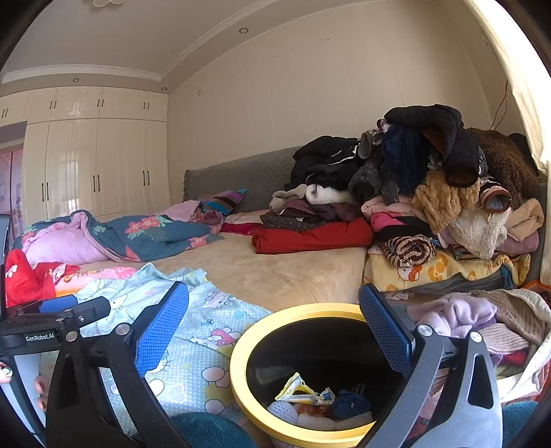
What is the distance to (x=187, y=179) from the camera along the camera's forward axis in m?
2.392

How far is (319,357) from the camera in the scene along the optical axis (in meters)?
0.349

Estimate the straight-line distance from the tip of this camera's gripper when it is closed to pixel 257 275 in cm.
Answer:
55.0

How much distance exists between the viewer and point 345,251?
819 millimetres

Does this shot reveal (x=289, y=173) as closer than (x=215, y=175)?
Yes

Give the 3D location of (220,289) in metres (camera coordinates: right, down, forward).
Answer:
(-0.155, 0.181, 0.575)

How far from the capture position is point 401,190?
26.55 inches

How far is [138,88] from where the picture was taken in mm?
2255

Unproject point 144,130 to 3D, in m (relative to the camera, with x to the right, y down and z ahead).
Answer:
(-1.985, -1.468, 2.539)

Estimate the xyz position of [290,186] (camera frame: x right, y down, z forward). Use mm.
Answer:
(89, -219, 1165)

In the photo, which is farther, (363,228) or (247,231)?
(247,231)

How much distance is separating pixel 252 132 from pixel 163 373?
6.984 feet

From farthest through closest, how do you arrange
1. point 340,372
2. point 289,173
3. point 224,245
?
1. point 289,173
2. point 224,245
3. point 340,372

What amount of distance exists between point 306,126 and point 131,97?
275.5 centimetres

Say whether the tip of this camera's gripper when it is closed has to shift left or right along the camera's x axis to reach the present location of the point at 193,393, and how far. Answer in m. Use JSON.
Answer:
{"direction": "left", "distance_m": 0.116}

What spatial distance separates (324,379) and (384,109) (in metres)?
1.733

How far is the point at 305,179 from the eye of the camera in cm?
115.6

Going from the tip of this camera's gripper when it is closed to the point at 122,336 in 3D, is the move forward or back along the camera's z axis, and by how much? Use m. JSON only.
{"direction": "back", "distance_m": 0.061}

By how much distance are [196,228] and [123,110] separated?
2643 millimetres

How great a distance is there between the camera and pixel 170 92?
2697mm

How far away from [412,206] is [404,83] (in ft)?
4.118

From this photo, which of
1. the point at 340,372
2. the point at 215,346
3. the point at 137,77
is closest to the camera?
the point at 215,346

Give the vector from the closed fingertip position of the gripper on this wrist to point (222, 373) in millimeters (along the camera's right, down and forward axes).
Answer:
(-81, 191, 134)

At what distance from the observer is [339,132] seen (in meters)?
1.548

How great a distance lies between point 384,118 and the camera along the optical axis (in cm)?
83.5

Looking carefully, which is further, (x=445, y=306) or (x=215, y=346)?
(x=445, y=306)

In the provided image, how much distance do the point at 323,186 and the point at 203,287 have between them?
0.727 meters
